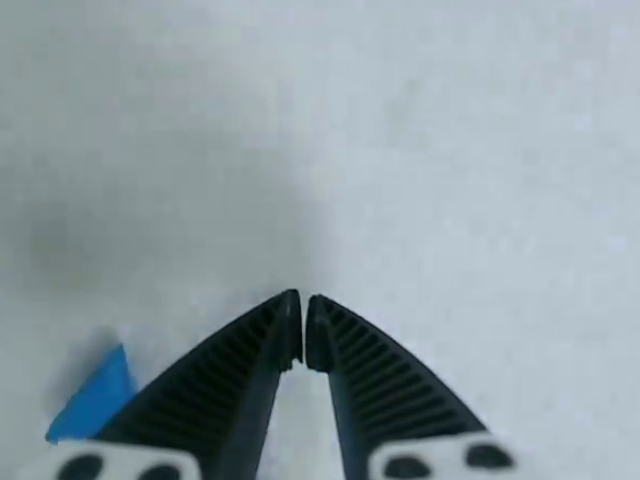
Depth to point (534, 207), please. Round it. -> Approximately 11 centimetres.
Measure how far point (448, 186) and the blue triangle at (92, 394) are from each other. Round it. -> Approximately 10 centimetres.
How far is it from point (534, 207) over to point (140, 235)? Round it. -> Approximately 9 centimetres.
Please verify whether the lens is less than 9 centimetres from the blue triangle at (92, 394). Yes or no? -> No.
